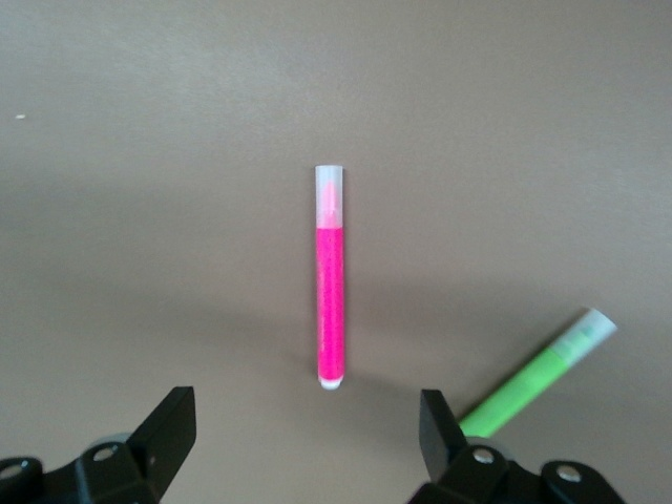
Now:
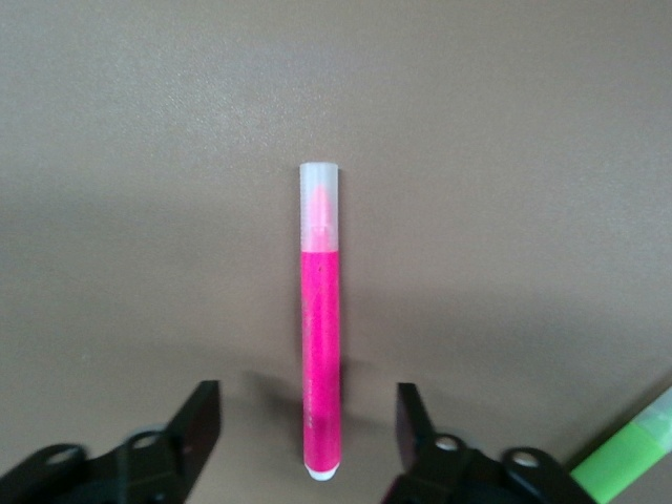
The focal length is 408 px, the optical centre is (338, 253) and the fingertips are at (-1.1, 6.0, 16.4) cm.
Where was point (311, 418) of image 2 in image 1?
[323, 345]
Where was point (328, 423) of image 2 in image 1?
[334, 348]
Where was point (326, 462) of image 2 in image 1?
[333, 374]
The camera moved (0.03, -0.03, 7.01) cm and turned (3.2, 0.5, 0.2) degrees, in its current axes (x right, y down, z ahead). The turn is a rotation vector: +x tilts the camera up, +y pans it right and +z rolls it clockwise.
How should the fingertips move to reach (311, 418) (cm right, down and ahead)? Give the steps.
Match in image 1: (323, 345)
Lens distortion: small
Corrected for the turn = (323, 345) rotated by (-3.2, -0.5, -0.2) degrees = (320, 369)
Parallax in y = 369 − 418 = -49 px
Pixels from centre = 369 − 253 = 116 px
Depth = (focal length × move down − pixels from centre × move ahead) ÷ parallax = (408 × (-0.03) − 116 × 7.01) ÷ (-49) = (-12.24 − 813.16) ÷ (-49) = -825.4 ÷ (-49) = 16.8 cm
Right of the camera = (x − centre x) × depth ÷ focal length = (311 − 338) × 16.8 ÷ 408 = -1.1 cm
Down from the camera = (y − centre y) × depth ÷ focal length = (418 − 253) × 16.8 ÷ 408 = 6.8 cm
From the fingertips = (right, down, depth) − fingertips = (-1.1, 6.8, 16.8) − (-1.1, 6.0, 16.4) = (0.0, 0.8, 0.4) cm
Between the fingers? yes
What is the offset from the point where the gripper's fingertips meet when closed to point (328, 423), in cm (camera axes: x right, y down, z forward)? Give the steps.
Match in image 1: (334, 348)
Lens distortion: small
Corrected for the turn = (334, 348) rotated by (-3.2, -0.5, -0.2) degrees = (331, 372)
Parallax in y = 372 − 423 = -51 px
Pixels from centre = 372 − 253 = 119 px
Depth = (focal length × move down − pixels from centre × move ahead) ÷ parallax = (408 × (-0.03) − 119 × 7.01) ÷ (-51) = (-12.24 − 834.19) ÷ (-51) = -846.43 ÷ (-51) = 16.6 cm
Right of the camera = (x − centre x) × depth ÷ focal length = (328 − 338) × 16.6 ÷ 408 = -0.4 cm
Down from the camera = (y − centre y) × depth ÷ focal length = (423 − 253) × 16.6 ÷ 408 = 6.9 cm
From the fingertips = (right, down, depth) − fingertips = (-0.4, 6.9, 16.6) − (-1.1, 6.0, 16.4) = (0.7, 0.9, 0.2) cm
Between the fingers? maybe
